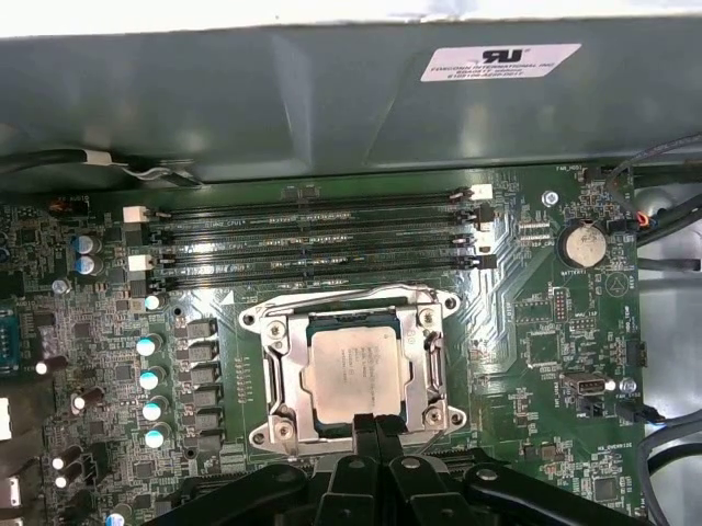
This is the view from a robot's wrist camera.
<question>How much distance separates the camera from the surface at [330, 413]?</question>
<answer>0.196 m.</answer>
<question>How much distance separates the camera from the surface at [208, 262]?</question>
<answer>0.196 m.</answer>
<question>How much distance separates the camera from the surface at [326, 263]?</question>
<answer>0.200 m.</answer>
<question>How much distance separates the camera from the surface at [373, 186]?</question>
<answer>0.201 m.</answer>
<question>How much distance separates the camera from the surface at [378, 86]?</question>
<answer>0.103 m.</answer>
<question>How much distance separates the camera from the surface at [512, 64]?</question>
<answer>0.095 m.</answer>
